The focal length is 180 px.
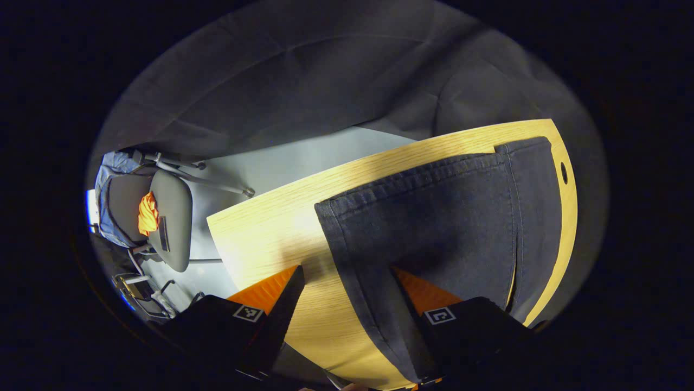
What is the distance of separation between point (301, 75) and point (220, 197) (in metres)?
1.102

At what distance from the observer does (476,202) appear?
5.58 inches

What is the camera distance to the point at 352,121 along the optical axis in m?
0.771

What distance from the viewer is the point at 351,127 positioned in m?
0.913

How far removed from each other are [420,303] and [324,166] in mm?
939

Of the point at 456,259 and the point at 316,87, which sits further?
the point at 316,87

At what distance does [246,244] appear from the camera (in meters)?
0.153

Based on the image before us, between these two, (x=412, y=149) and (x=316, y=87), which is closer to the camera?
(x=412, y=149)

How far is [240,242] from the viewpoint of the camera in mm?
153

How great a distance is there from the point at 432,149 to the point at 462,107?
0.628m

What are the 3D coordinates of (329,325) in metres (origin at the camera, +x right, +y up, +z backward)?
(-0.020, -0.166, -0.151)

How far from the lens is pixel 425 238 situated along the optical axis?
143mm

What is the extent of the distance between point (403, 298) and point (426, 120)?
2.875 feet

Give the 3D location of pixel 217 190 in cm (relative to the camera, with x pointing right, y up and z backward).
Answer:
(-96.6, 7.1, -102.9)

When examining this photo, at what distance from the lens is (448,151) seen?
15.1cm

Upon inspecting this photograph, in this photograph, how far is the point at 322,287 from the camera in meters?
0.151

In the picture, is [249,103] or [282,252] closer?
[282,252]

